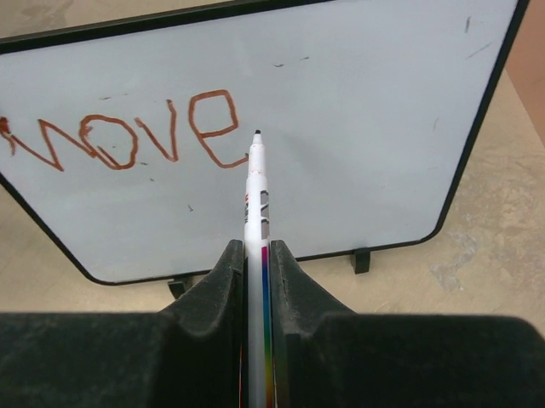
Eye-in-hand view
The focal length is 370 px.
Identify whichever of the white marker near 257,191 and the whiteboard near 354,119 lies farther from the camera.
The farther one is the whiteboard.
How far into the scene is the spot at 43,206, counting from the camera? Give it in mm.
The depth is 242 millimeters.
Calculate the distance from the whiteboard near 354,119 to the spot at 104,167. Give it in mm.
Close to 154 millimeters.
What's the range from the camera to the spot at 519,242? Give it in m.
I'd estimate 0.351 meters.
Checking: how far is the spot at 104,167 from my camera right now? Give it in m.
Roughly 0.225 meters from the viewpoint.
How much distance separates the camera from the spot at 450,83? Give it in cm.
Roughly 20.9 centimeters.
